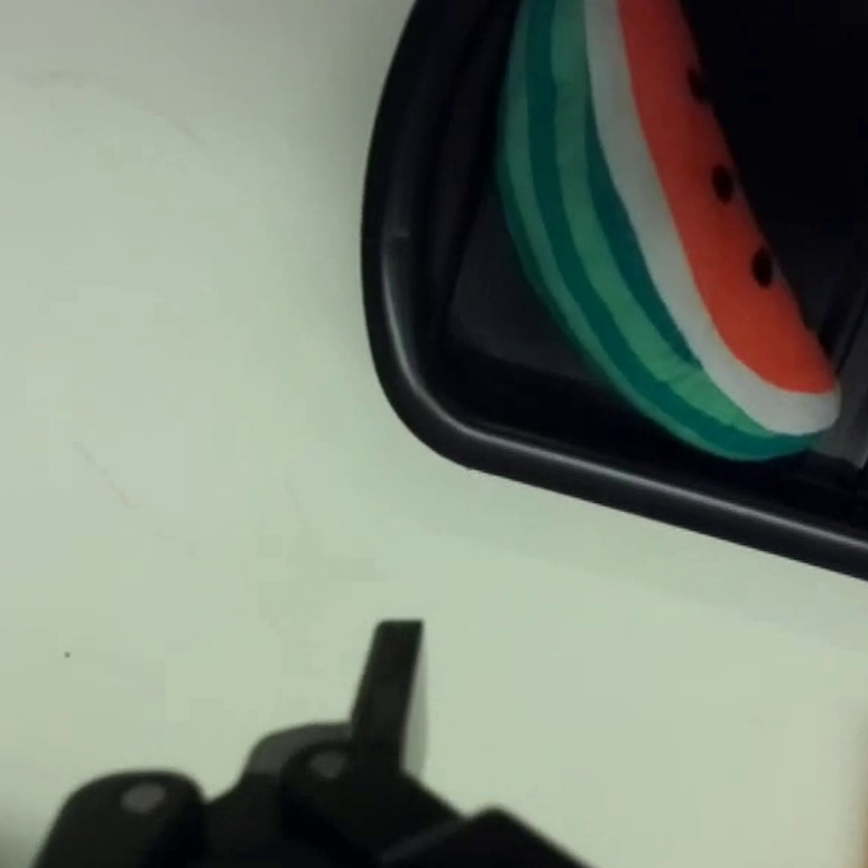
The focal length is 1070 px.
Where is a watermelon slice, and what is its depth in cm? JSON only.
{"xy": [649, 266], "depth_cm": 23.5}
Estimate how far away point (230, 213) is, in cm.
29.0
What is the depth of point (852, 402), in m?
0.29
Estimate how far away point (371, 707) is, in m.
0.13
